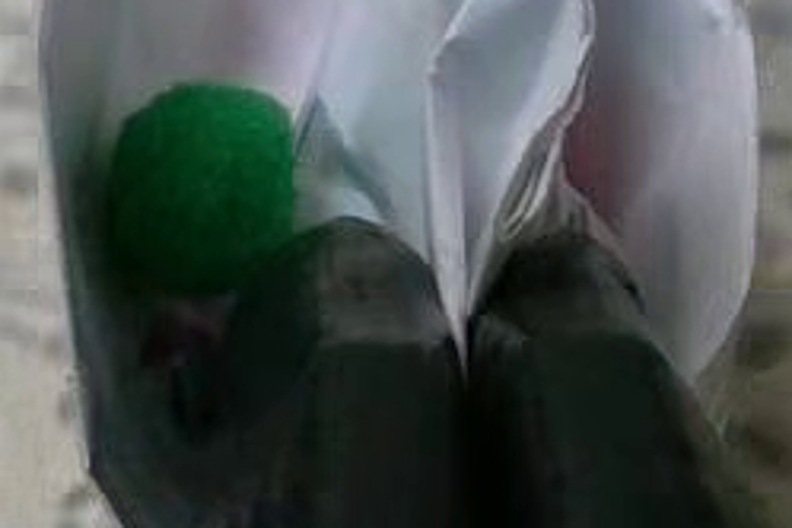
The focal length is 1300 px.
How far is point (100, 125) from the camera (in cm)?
10.5
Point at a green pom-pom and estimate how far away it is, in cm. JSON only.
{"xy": [201, 182], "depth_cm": 10.2}
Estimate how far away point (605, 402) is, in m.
0.068
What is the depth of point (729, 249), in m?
0.113
